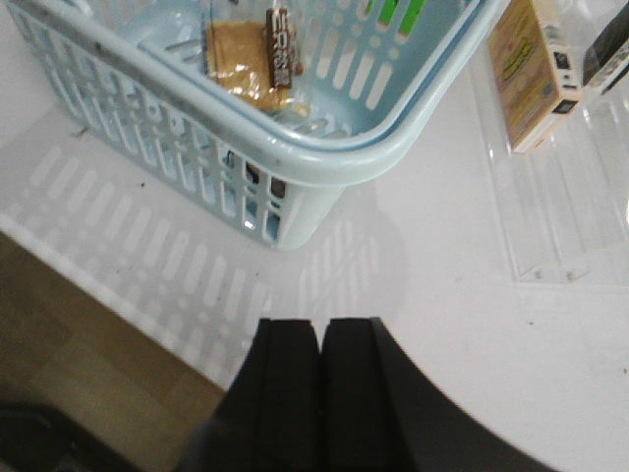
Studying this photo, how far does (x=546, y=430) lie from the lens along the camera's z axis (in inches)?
15.12

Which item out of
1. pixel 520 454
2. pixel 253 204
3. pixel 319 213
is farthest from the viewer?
pixel 253 204

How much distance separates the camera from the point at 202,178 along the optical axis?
360 mm

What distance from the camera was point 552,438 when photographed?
0.38 metres

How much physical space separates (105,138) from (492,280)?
361 mm

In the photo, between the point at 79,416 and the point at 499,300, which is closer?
the point at 499,300

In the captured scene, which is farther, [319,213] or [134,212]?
[134,212]

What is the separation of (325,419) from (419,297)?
1.145ft

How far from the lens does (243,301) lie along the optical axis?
15.29 inches

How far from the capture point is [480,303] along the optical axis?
0.42 metres

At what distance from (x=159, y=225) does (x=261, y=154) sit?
0.653ft

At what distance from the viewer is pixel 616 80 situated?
0.44m

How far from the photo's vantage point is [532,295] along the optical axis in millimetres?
438

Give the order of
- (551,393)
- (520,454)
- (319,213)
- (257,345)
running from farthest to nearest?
1. (551,393)
2. (319,213)
3. (257,345)
4. (520,454)

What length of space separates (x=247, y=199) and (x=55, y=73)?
169 mm

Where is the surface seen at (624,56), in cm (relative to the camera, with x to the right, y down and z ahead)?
(27.0, -14.5, 42.0)

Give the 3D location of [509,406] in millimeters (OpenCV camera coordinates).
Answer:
(157, 144, 388)

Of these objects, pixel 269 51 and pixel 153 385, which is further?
pixel 153 385

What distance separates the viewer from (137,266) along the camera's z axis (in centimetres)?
38.6

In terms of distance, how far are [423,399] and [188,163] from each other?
1.047 feet

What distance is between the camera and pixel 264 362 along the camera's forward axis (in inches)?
3.75

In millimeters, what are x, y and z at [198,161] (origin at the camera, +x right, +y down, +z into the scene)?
(-78, -43, 335)

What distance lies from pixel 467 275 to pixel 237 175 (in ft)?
0.77
